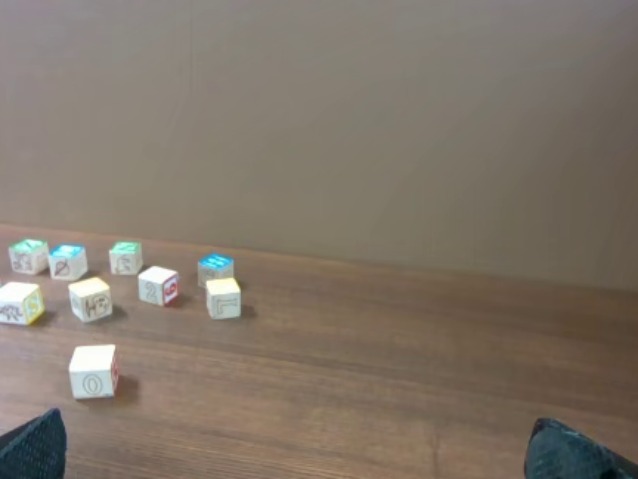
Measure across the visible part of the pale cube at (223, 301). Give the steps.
True size ≈ 3.9 cm
Opposite edges: (222, 280), (225, 318)
Size in the image = sqrt((225 - 222)^2 + (318 - 280)^2) = 38 px
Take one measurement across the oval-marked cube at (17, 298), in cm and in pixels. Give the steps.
True size ≈ 3.8 cm
Opposite edges: (17, 283), (17, 323)
Size in the image = 323 - 283 = 40 px
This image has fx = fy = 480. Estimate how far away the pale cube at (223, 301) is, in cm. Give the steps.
Distance = focal length * true size / size in the image = 480 * 3.9 / 38 = 49.3 cm
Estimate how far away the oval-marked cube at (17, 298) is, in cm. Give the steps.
Distance = focal length * true size / size in the image = 480 * 3.8 / 40 = 45.6 cm
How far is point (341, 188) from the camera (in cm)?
60.2
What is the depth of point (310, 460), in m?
0.33
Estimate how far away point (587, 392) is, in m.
0.41
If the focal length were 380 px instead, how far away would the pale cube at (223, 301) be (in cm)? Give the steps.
Distance = focal length * true size / size in the image = 380 * 3.9 / 38 = 39.0 cm
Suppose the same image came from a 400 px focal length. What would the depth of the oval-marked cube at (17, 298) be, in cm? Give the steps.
Distance = focal length * true size / size in the image = 400 * 3.8 / 40 = 38.0 cm
